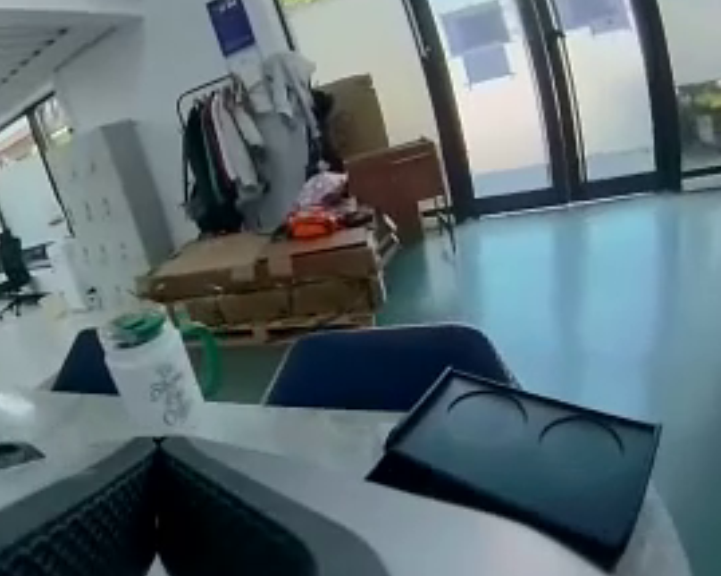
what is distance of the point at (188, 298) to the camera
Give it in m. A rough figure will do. Somewhere near 2.04 meters.
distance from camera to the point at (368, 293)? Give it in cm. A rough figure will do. 198 centimeters or so.
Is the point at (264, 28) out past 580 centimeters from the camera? no
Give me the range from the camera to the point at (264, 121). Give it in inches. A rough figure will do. Roughly 104 inches.
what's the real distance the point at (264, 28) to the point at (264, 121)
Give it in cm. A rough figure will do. I get 68 centimeters.
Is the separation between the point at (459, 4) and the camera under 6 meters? yes
